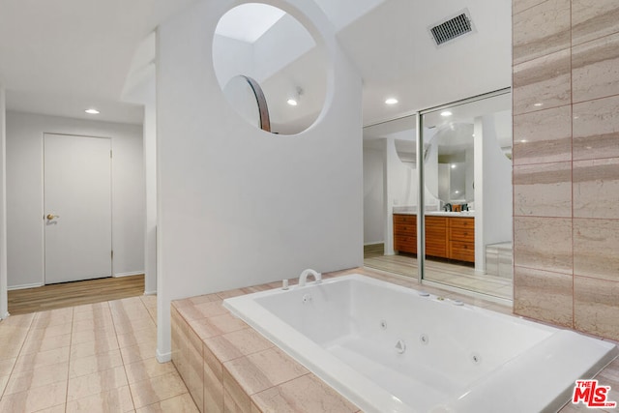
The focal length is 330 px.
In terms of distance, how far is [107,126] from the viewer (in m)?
4.42

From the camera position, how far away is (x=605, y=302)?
1.52m

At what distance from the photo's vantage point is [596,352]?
4.22 feet

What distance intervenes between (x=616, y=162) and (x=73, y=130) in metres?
5.26

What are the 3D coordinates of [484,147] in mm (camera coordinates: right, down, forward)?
(1892, -639, 3549)

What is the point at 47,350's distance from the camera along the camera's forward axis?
2.30 meters

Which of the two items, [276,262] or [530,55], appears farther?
[276,262]

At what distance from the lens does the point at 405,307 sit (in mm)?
2051

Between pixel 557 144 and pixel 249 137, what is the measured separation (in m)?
1.85

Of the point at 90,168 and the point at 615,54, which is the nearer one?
the point at 615,54

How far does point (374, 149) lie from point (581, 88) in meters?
3.24

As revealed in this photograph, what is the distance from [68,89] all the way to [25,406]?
279 cm

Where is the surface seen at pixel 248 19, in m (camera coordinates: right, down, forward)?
(-0.71, -2.15, 3.77)

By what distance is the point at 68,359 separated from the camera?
217 centimetres

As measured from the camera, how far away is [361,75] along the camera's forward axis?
3.03 m

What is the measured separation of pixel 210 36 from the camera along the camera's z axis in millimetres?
2182

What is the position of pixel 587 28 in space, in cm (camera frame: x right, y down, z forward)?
(132, -84, 155)

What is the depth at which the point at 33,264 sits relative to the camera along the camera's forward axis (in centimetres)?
399

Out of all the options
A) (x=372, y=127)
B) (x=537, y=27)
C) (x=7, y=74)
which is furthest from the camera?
(x=372, y=127)

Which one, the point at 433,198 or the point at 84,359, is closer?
the point at 84,359

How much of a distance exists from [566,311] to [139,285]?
4145 millimetres

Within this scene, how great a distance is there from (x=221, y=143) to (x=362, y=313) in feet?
5.04

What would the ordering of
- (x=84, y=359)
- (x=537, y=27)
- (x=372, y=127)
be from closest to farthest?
(x=537, y=27) < (x=84, y=359) < (x=372, y=127)
